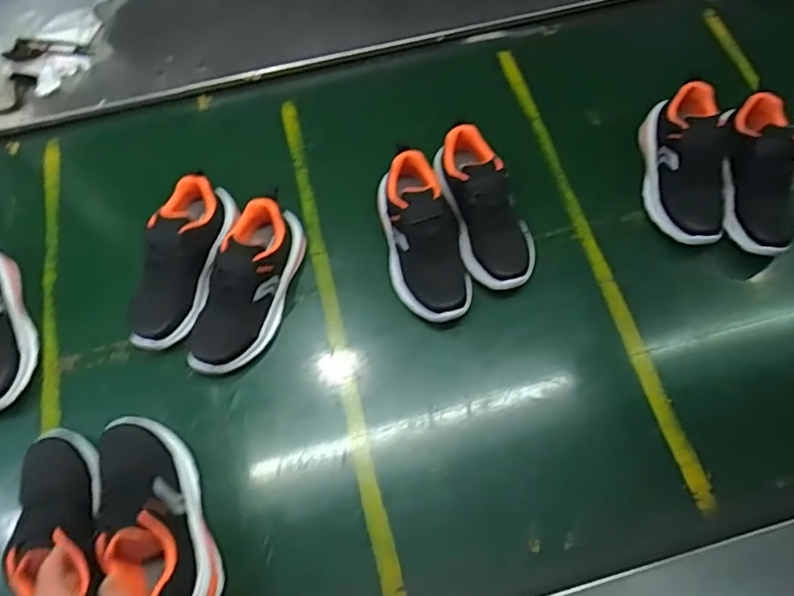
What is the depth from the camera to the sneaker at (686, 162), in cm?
77.4
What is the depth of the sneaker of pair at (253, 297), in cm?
71.9
